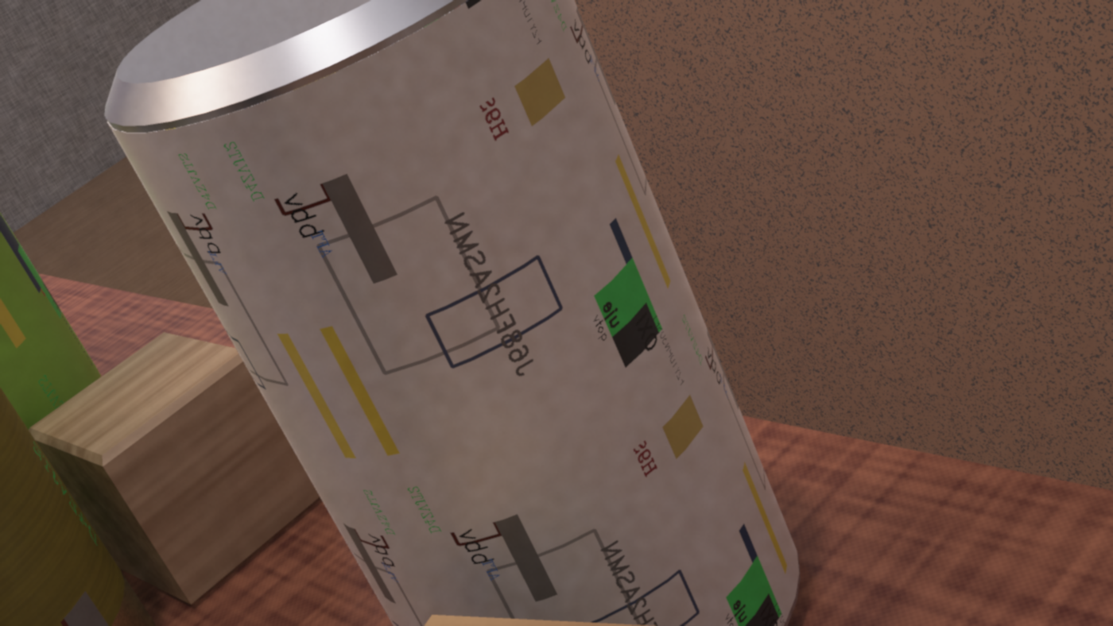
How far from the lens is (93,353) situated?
1.586ft

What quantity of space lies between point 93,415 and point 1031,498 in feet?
0.638

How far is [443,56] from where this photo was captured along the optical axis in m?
0.186

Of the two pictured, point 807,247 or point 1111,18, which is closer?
point 1111,18

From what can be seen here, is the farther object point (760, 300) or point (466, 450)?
point (760, 300)

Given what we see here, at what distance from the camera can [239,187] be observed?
0.191 m

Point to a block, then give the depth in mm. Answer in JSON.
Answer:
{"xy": [177, 464], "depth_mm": 318}

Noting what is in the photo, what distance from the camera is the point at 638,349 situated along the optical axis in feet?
0.696

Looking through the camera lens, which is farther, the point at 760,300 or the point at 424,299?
the point at 760,300

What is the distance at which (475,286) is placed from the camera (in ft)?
0.645

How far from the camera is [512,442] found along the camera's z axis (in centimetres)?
20.6

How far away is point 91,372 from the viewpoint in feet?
1.209

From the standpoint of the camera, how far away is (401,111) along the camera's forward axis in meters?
0.186

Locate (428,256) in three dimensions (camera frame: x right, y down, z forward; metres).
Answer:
(-0.016, -0.007, 0.193)

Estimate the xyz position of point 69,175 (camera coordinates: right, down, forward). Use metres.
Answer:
(-1.214, -0.342, 3.794)

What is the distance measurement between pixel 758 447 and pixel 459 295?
114 millimetres

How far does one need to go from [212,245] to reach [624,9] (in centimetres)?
56.2

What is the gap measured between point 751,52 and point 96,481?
1.469 ft
